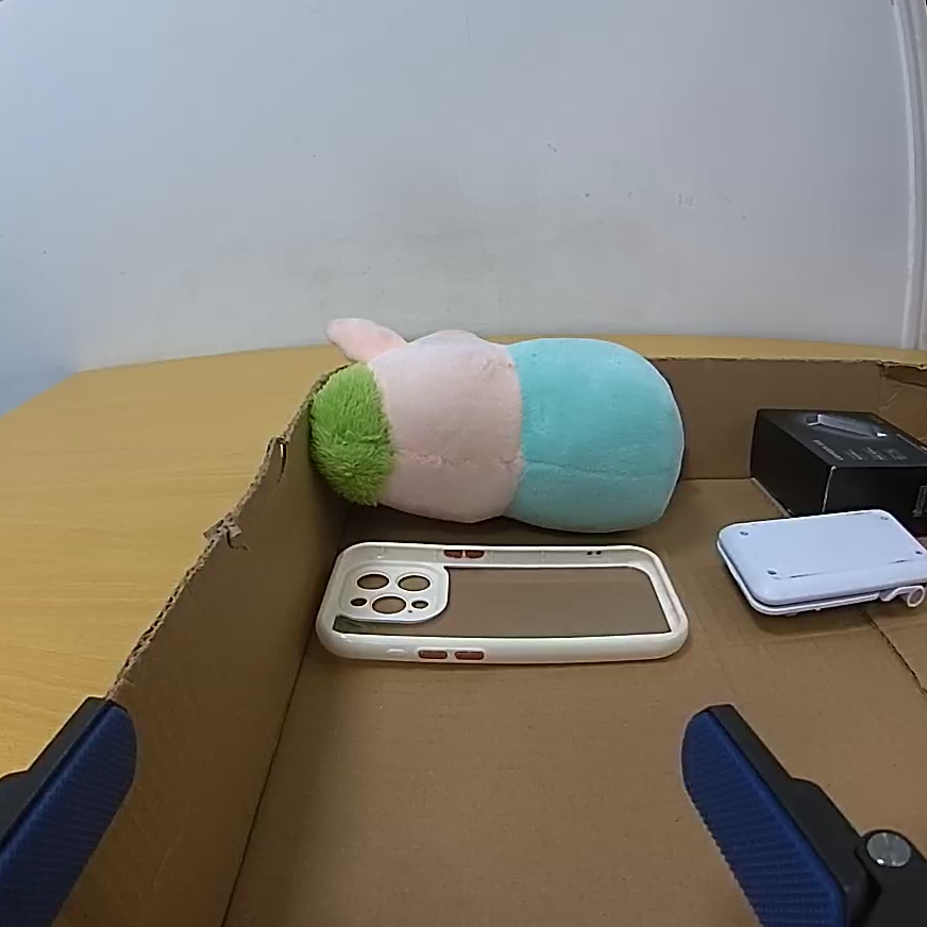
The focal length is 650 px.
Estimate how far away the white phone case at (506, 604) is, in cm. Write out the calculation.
Real size ≈ 15.3 cm
Edges: (322, 602), (682, 606)
Apparent size = √((682 − 322)² + (606 − 602)²) = 360 px
Distance = focal length × real size ÷ apparent size = 650 × 15.3 ÷ 360 = 27.6 cm
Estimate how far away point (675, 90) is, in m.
0.674
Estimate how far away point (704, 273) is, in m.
0.784
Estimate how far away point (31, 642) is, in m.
0.273
